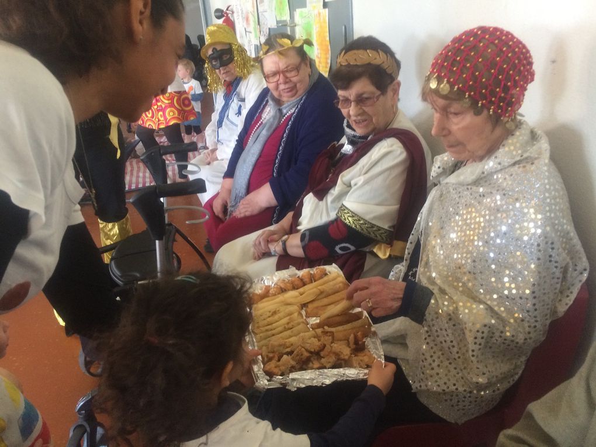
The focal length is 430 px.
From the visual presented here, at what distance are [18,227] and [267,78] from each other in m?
1.60

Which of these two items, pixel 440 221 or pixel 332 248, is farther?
pixel 332 248

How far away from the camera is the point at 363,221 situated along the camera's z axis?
1.35m

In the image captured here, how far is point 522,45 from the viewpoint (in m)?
0.90

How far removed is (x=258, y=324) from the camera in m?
1.15

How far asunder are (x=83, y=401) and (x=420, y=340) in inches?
35.9

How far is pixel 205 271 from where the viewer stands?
3.31 feet

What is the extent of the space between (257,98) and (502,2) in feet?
4.35

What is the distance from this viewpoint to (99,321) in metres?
1.61

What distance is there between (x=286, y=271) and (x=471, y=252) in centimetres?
57

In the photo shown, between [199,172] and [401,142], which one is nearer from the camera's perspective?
[401,142]

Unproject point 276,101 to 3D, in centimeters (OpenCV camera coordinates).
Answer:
(-10, -58, 206)

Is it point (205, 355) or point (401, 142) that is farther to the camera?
point (401, 142)

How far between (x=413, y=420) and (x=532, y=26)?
1.03m

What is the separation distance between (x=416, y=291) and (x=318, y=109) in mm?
1072

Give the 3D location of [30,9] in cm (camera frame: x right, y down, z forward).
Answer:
(-37, -29, 60)

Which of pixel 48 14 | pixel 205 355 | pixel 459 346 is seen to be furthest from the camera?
pixel 459 346

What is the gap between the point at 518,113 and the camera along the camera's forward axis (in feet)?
3.23

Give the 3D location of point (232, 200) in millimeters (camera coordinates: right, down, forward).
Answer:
(-330, -117, 2178)

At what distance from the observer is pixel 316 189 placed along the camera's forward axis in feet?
5.18

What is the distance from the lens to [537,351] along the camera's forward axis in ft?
3.23

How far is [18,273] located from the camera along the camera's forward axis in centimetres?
70

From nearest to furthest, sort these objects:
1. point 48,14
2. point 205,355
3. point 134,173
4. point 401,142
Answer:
point 48,14, point 205,355, point 401,142, point 134,173
